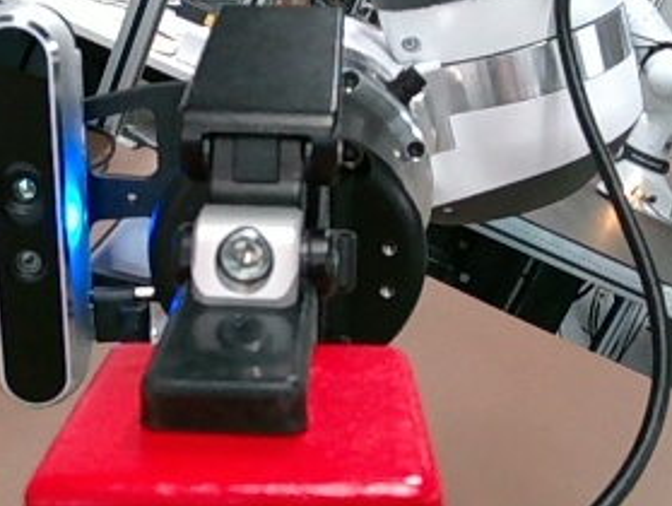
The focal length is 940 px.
The surface at <494, 422> lies at roughly 99.0 centimeters from the camera.
From the lens, the surface at <374, 473> is about 10.9 centimeters away.
Comparing the surface at <511, 184> and the surface at <307, 466>, the smaller distance from the camera belongs to the surface at <307, 466>.
From the lens, the surface at <22, 485> is about 60.3 centimeters away.
Relative to the camera, the surface at <531, 415> sits at a depth of 104.1 centimeters.
The surface at <622, 107> lies at roughly 37.7 centimeters from the camera.
Measured point to point, the surface at <494, 422> and the surface at <22, 485> are 53.4 centimeters apart.
